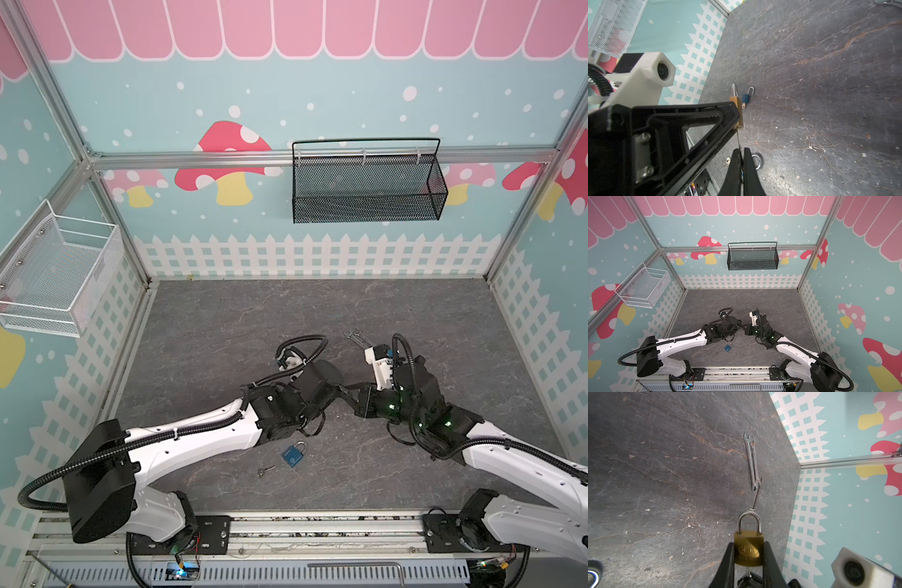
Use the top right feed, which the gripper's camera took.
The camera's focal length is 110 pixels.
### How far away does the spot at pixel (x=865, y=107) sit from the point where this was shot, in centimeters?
16.0 cm

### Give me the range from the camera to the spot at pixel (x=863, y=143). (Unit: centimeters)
15.3 cm

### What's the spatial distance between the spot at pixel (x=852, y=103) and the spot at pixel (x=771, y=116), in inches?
5.6 in

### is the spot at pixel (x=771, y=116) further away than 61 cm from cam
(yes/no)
No

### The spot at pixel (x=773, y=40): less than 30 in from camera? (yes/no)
Yes

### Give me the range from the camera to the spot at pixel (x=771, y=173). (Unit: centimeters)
22.9 cm

